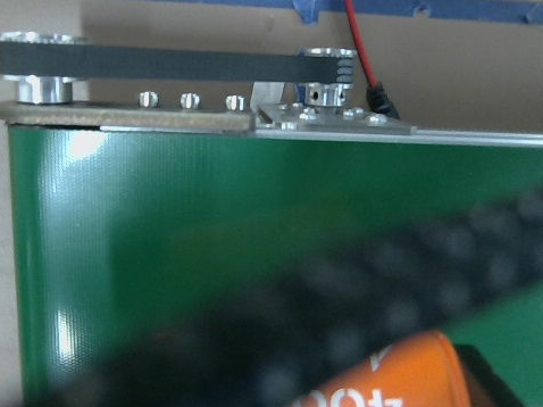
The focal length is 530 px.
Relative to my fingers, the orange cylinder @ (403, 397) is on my right.
